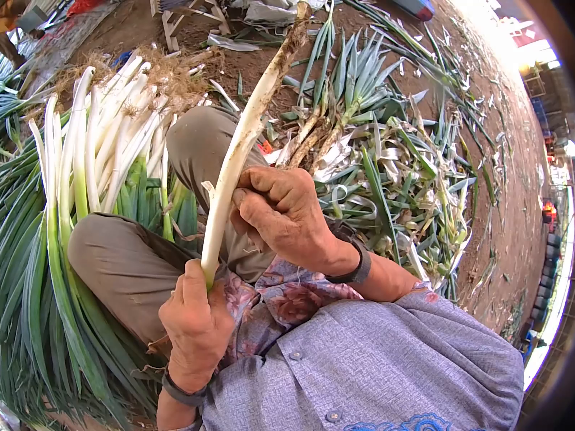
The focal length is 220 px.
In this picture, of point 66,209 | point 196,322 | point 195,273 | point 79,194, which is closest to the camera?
point 196,322

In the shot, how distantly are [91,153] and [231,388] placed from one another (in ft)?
1.559

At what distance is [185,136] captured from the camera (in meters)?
0.246

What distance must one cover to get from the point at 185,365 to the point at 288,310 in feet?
0.491

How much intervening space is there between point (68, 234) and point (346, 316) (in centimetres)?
46.1

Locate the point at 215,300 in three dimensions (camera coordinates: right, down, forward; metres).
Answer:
(-0.073, 0.089, 0.210)

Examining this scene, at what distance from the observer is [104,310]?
27.9 centimetres

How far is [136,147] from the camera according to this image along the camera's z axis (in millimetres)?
393

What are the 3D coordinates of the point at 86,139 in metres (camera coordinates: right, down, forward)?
(-0.393, -0.158, 0.284)

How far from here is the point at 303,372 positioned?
0.176 meters

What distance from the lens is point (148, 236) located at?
35.7 centimetres

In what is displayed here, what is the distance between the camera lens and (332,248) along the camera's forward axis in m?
0.196

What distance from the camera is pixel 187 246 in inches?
21.98

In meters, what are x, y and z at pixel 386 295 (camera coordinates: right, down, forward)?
(0.135, 0.105, 0.261)

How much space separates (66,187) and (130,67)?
415 millimetres

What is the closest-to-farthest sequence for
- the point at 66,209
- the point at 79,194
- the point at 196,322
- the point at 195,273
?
the point at 196,322 < the point at 195,273 < the point at 66,209 < the point at 79,194

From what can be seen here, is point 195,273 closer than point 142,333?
Yes

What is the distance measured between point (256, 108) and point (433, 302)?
29.1 centimetres

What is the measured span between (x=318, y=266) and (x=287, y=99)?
688mm

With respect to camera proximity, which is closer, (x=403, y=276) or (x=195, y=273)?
(x=195, y=273)

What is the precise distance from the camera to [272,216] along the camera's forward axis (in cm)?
17.1

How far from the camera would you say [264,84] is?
0.159 m

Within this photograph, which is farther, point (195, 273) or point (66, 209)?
point (66, 209)
